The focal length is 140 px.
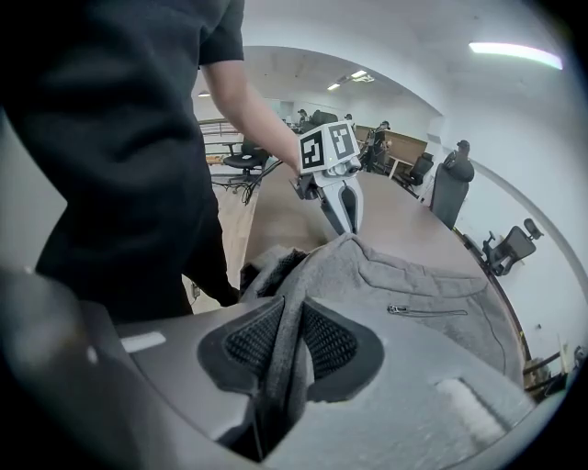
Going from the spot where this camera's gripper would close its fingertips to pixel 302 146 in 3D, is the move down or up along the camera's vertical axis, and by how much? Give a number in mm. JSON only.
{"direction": "up", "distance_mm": 192}

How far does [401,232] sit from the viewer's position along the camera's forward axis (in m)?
0.343

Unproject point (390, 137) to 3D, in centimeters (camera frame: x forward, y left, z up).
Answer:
(316.8, -289.0, 272.1)

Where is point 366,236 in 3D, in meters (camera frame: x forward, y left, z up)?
(0.313, -0.176, -0.018)

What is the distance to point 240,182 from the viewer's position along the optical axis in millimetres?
1919

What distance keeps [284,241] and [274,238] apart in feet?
0.073

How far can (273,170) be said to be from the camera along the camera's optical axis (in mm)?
573

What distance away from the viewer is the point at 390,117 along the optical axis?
2.940m

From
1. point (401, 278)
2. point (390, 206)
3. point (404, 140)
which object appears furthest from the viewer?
point (404, 140)

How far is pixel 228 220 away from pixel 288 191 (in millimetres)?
1201

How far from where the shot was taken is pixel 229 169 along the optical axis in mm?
2136

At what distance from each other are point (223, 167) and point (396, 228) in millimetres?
2680

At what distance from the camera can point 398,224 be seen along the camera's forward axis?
37.2cm

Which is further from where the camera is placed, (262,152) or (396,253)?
(262,152)

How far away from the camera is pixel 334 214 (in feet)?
0.766

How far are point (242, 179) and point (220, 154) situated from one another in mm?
924

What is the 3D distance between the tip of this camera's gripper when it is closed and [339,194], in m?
0.193

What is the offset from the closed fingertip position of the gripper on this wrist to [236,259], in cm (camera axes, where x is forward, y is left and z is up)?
(98.7, 46.5, -20.0)

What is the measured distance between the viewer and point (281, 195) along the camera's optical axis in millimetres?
407

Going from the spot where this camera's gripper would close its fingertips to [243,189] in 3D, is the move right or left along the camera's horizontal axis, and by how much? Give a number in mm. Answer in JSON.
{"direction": "left", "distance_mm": 709}

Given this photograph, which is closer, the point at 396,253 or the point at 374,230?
the point at 396,253

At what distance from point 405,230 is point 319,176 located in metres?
0.338

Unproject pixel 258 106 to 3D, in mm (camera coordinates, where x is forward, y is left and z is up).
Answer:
(236, 74, 262)

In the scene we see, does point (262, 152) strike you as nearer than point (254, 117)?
No

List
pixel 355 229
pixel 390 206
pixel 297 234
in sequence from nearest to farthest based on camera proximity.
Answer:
pixel 355 229, pixel 297 234, pixel 390 206

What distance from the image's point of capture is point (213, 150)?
2.163m

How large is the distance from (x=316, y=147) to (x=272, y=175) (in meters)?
0.360
